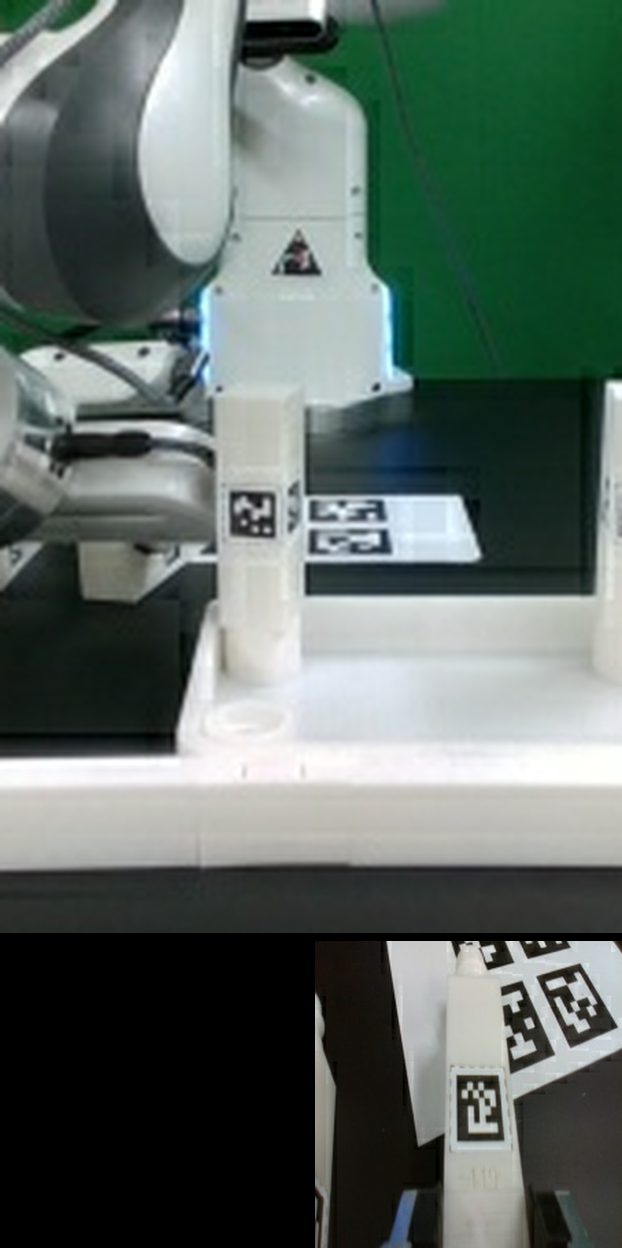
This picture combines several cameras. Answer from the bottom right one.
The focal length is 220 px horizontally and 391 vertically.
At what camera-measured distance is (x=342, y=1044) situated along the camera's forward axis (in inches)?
5.41

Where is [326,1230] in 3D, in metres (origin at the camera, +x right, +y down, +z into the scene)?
(-0.065, 0.035, 0.097)

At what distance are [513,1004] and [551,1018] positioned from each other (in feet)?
0.10

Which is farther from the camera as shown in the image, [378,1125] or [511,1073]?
[511,1073]

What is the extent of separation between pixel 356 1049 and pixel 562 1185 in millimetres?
131

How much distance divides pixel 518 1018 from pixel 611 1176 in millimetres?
83

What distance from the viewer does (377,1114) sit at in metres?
0.12

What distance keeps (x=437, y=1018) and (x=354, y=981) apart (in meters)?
0.06

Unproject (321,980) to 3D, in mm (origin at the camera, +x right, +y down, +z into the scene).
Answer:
(-108, -46, 156)

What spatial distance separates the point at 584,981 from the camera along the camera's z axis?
0.19 m

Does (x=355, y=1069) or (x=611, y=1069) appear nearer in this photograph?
(x=355, y=1069)

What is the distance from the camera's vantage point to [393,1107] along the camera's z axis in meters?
0.12

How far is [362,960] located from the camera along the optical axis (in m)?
0.17

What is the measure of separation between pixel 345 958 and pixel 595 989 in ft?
0.67

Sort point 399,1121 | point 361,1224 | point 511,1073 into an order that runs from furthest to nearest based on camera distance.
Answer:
1. point 511,1073
2. point 399,1121
3. point 361,1224

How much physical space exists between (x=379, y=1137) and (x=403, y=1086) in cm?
2.2

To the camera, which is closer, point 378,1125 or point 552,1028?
point 378,1125

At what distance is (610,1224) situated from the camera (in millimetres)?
114

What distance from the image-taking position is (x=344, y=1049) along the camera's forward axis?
0.446 ft

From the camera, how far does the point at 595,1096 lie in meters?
0.14

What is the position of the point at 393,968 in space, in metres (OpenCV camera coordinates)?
(-0.059, -0.054, 0.168)

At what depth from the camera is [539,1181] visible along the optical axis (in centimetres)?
11.8

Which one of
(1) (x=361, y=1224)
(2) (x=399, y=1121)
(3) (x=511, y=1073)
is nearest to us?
(1) (x=361, y=1224)
